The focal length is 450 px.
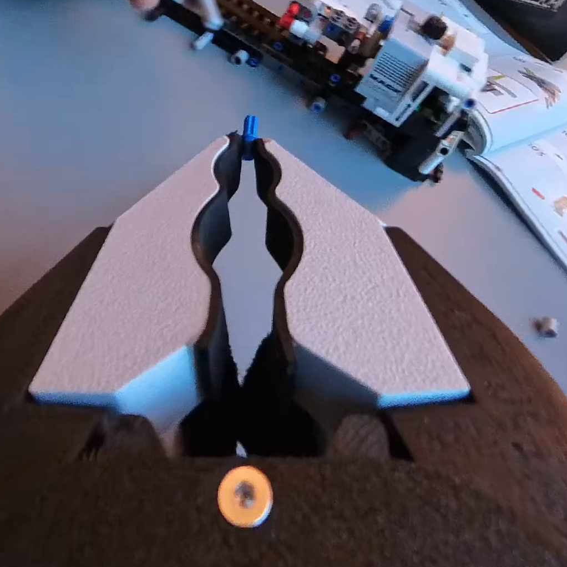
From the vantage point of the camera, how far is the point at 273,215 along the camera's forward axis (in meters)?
0.103

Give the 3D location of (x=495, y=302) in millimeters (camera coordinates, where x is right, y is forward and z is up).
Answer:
(110, 250, -6)

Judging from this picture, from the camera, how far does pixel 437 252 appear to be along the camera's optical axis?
24.9cm

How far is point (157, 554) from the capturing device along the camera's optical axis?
0.051 meters

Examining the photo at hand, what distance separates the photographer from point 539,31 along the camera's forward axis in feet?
1.406

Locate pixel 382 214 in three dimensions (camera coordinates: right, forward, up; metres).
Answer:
(0.054, 0.245, 0.041)

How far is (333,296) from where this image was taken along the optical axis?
0.270ft

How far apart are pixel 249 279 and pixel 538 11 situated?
0.444 metres

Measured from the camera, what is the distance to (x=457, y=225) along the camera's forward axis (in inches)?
10.44

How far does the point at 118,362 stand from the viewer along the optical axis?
71 mm

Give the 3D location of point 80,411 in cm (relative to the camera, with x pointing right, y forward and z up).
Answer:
(-2.8, 6.5, -1.7)

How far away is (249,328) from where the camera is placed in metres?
0.187

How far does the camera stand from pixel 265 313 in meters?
0.192
